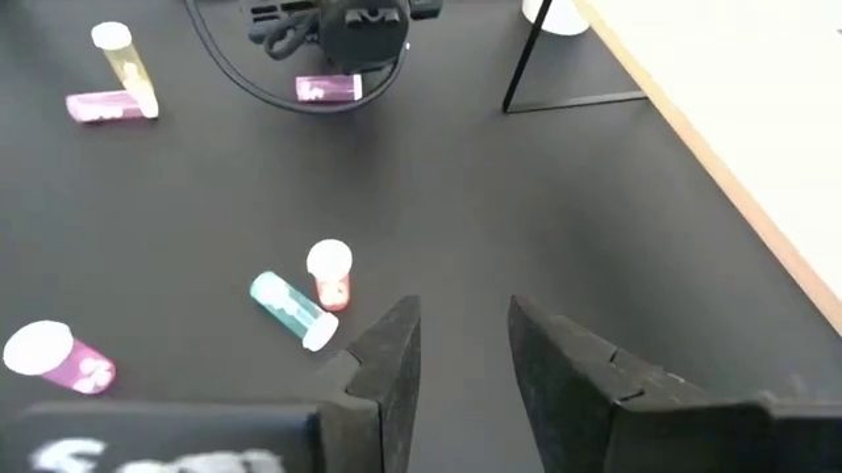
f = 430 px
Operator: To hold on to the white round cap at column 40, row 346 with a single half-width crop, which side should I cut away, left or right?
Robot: right
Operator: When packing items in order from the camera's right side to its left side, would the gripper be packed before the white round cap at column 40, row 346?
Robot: yes
